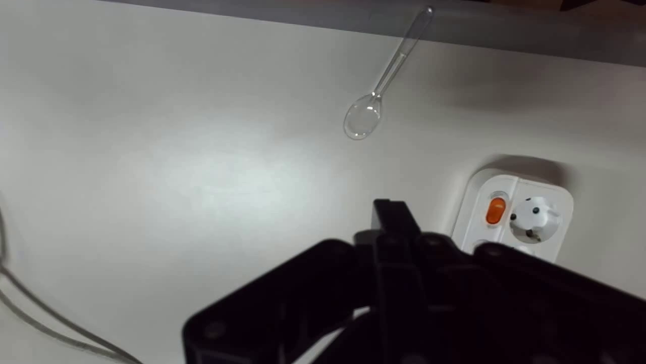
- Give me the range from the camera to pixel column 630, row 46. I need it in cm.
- 30.0cm
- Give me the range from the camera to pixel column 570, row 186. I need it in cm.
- 33.1cm
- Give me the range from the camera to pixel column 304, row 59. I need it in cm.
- 31.9cm
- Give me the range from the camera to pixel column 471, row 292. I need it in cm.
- 9.4cm
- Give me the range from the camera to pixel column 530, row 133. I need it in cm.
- 32.1cm
